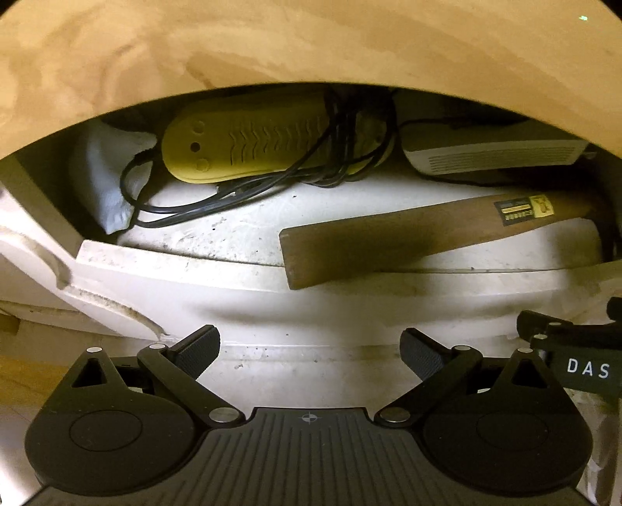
please estimate depth for the spot at pixel column 514, row 441
Answer in a sentence.
From the viewpoint of this photo, the spot at pixel column 514, row 441 is 4.2 cm away.
Compute the depth of the spot at pixel column 222, row 411 in camera coordinates. Answer in a sentence.
In this image, the depth of the spot at pixel column 222, row 411 is roughly 6.2 cm.
Seen from the camera, which is farther off, the spot at pixel column 198, row 474 or the spot at pixel column 193, row 384? Answer in a sentence.
Comparing the spot at pixel column 198, row 474 with the spot at pixel column 193, row 384, the object at greater depth is the spot at pixel column 193, row 384.
I want the one farther from the camera, the spot at pixel column 446, row 399 or the spot at pixel column 375, row 398. Answer in a sentence.
When the spot at pixel column 446, row 399 and the spot at pixel column 375, row 398 are compared by camera distance, the farther is the spot at pixel column 375, row 398.
How much distance separates the camera from the spot at pixel column 161, row 354? Answer in a sentence.
The photo places the spot at pixel column 161, row 354 at a depth of 9.0 cm.
What's the spatial distance between the spot at pixel column 514, row 441 and the spot at pixel column 198, row 474? Answer in a sentence.
The 3D distance between the spot at pixel column 514, row 441 and the spot at pixel column 198, row 474 comes to 6.5 cm.
